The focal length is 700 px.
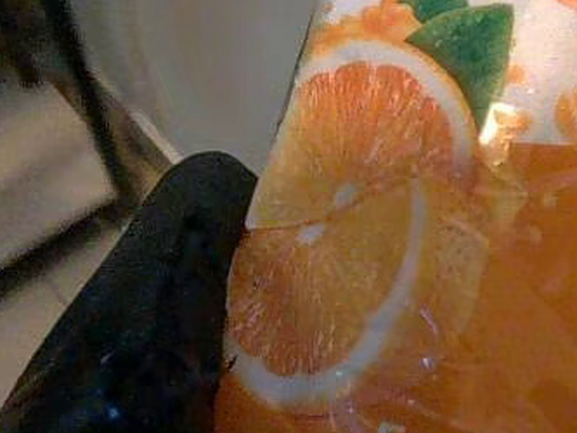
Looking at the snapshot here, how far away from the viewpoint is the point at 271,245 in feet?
0.238

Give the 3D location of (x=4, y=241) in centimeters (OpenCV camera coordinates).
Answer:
(-31.4, 2.5, 84.1)

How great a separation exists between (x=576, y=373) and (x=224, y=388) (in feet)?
0.108

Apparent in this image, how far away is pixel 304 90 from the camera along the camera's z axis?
0.074 metres

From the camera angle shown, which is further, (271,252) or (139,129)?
(139,129)

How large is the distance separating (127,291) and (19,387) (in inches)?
0.46

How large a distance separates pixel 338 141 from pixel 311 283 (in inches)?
0.56

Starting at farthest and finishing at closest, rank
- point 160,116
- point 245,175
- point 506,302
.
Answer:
point 160,116, point 245,175, point 506,302

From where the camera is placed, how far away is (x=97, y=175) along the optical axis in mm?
851

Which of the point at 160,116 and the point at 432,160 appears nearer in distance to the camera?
the point at 432,160

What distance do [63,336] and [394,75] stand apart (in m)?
0.039

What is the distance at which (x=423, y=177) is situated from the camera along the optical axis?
0.065 m

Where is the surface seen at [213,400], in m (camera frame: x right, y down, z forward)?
(-0.007, 0.018, 0.072)

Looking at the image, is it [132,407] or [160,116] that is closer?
[132,407]

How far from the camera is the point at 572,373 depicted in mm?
61

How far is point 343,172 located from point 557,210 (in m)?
0.021

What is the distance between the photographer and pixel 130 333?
0.220 feet

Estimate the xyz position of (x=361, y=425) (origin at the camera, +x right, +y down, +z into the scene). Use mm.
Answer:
(7, 18, 65)

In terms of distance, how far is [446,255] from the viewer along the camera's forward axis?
0.209 feet

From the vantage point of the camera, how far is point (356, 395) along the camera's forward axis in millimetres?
65

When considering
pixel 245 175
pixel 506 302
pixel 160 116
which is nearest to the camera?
pixel 506 302

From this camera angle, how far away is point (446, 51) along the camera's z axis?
6.7 cm
